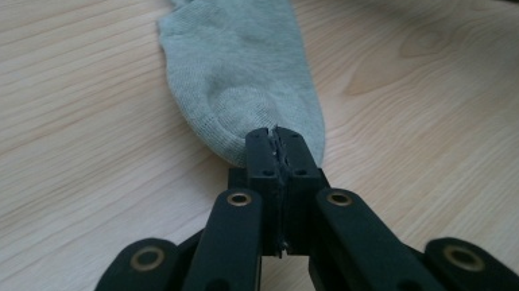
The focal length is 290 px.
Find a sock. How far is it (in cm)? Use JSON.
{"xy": [241, 86], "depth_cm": 14.2}
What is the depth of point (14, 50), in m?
0.149
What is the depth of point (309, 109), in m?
0.144
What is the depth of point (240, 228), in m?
0.062
